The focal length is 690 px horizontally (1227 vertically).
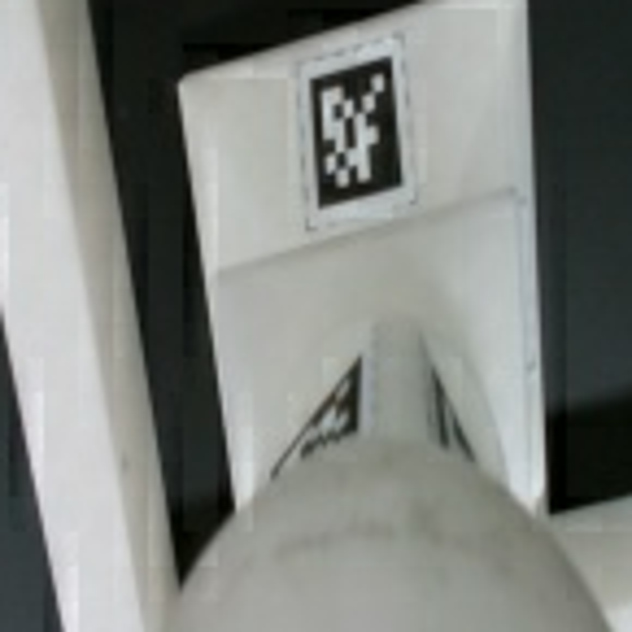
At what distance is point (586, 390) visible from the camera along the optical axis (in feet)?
0.63

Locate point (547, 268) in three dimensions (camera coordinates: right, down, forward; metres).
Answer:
(0.062, -0.007, 0.185)

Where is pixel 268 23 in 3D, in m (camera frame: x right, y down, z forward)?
(-0.012, -0.042, 0.177)

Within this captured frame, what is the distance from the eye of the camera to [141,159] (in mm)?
185

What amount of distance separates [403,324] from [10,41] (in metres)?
0.09

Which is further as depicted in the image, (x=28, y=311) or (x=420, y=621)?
(x=28, y=311)

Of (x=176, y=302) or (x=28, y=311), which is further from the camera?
(x=176, y=302)

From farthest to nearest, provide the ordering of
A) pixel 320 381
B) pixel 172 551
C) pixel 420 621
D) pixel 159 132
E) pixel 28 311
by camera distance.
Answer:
pixel 172 551 > pixel 159 132 > pixel 28 311 > pixel 320 381 > pixel 420 621

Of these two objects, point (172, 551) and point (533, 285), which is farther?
point (172, 551)

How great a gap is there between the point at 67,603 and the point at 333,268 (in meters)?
0.10

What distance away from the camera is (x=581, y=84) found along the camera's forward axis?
0.578 feet

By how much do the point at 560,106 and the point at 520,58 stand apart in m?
0.02

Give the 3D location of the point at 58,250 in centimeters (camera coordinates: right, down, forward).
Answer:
(-5.9, -0.8, 16.1)

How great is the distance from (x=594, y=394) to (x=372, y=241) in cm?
9.8

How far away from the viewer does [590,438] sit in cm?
19.4

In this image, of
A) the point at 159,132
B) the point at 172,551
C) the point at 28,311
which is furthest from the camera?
the point at 172,551

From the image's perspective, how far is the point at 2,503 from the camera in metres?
0.21

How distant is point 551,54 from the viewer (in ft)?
0.57

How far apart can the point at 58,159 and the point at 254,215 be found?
0.04 metres

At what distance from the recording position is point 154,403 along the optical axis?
0.20m

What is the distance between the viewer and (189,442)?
199mm

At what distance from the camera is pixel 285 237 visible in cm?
16.7

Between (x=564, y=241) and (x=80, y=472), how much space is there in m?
0.13
